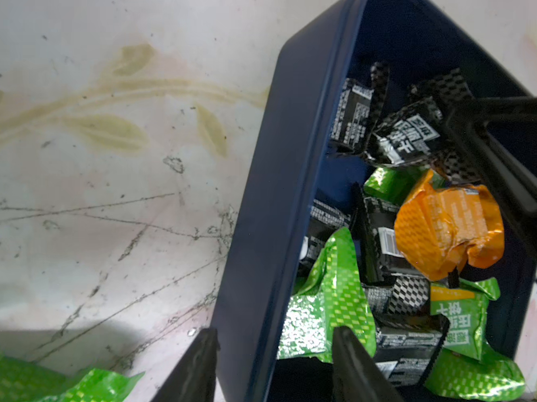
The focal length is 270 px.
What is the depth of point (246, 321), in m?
0.109
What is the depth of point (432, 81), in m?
0.159
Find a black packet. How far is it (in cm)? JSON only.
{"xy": [411, 336], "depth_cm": 16.0}
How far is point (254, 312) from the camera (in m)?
0.105
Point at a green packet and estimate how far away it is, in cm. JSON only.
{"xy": [327, 304], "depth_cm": 13.5}
